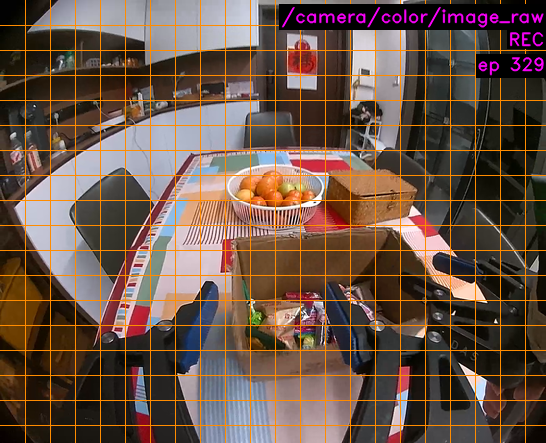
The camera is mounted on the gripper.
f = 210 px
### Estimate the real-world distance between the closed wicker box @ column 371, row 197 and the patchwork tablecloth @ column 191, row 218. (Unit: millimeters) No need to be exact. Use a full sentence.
The distance separating the closed wicker box @ column 371, row 197 and the patchwork tablecloth @ column 191, row 218 is roughly 469 mm.

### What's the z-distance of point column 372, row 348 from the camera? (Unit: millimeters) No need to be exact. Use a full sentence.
The distance between the lens and point column 372, row 348 is 70 mm.

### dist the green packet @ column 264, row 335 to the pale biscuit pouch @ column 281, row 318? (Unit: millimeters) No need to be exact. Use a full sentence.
The segment joining the green packet @ column 264, row 335 and the pale biscuit pouch @ column 281, row 318 has a length of 63 mm.

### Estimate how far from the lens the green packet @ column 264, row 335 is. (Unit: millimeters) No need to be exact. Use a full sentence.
The range from the camera to the green packet @ column 264, row 335 is 211 mm.

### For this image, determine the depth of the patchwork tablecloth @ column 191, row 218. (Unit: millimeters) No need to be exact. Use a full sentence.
The estimated depth of the patchwork tablecloth @ column 191, row 218 from the camera is 544 mm.

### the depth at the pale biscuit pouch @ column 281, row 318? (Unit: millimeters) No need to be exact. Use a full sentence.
In this image, the depth of the pale biscuit pouch @ column 281, row 318 is roughly 269 mm.

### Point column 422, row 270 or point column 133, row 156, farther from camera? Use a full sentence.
Between point column 422, row 270 and point column 133, row 156, the one lying at greater depth is point column 133, row 156.

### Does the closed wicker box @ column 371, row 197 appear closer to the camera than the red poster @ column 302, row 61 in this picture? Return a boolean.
true

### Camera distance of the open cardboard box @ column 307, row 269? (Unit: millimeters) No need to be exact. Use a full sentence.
Seen from the camera, the open cardboard box @ column 307, row 269 lies at a depth of 297 mm.

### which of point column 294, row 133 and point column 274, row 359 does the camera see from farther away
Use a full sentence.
Comparing point column 274, row 359 and point column 294, row 133, the more distant object is point column 294, row 133.

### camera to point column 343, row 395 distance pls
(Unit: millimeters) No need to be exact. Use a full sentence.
The range from the camera to point column 343, row 395 is 214 mm.

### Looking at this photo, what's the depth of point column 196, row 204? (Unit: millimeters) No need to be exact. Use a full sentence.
The camera sees point column 196, row 204 at a depth of 596 mm.

